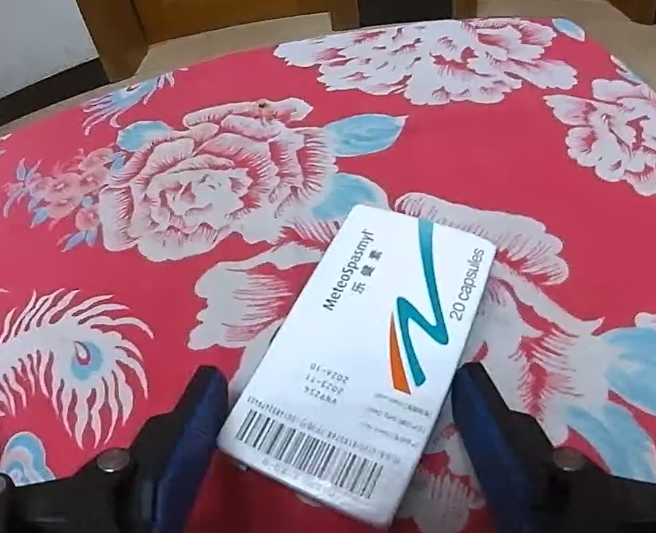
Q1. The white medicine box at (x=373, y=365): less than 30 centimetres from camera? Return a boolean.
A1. true

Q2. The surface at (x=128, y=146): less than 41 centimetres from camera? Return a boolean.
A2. true

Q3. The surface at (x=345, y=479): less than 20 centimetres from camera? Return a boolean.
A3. true

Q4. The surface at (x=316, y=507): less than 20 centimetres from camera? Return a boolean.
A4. true

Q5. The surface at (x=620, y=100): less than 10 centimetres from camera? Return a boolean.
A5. false

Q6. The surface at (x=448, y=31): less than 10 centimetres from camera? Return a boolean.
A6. false

